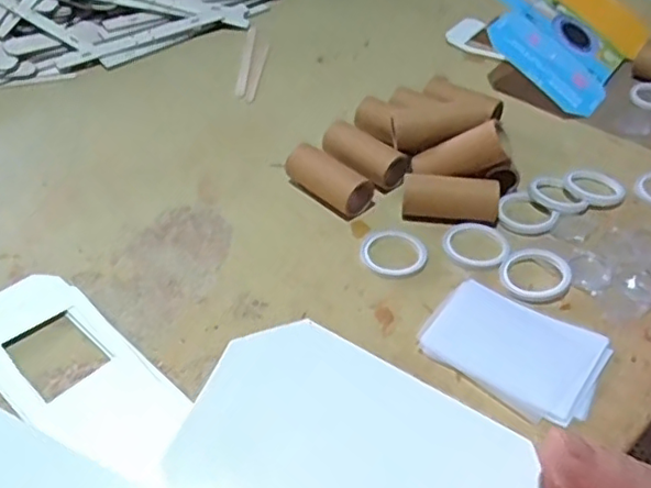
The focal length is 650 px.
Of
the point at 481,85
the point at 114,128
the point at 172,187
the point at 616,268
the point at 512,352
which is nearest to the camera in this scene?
the point at 512,352

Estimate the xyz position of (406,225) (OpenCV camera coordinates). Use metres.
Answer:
(0.063, -0.014, 0.507)

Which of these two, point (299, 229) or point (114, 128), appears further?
point (114, 128)

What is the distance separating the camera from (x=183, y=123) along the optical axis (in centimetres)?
61.7

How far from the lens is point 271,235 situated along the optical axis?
0.50m

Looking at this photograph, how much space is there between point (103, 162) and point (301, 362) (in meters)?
0.40

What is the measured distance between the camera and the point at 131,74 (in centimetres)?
68.6

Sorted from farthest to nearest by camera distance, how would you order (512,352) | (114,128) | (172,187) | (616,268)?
(114,128)
(172,187)
(616,268)
(512,352)

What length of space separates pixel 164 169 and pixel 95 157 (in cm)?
6.6

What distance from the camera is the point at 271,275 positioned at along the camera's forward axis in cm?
46.9

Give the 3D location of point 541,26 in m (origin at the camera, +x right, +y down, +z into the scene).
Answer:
(0.220, -0.221, 0.665)

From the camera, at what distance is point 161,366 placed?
40.9 centimetres

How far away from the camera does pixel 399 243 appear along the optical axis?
1.613 ft

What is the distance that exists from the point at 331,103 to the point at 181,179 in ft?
0.57

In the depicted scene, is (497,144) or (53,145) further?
(53,145)

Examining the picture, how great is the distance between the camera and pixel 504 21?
65.0cm

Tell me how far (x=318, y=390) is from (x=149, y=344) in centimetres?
22.7

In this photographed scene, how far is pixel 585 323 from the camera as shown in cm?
43.6

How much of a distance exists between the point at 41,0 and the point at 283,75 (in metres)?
0.29

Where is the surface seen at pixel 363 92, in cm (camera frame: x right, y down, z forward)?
(3.8, -15.0, 64.7)

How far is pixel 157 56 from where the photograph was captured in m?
0.72

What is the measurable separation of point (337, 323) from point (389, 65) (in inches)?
13.89

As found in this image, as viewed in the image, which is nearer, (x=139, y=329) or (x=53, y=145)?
(x=139, y=329)
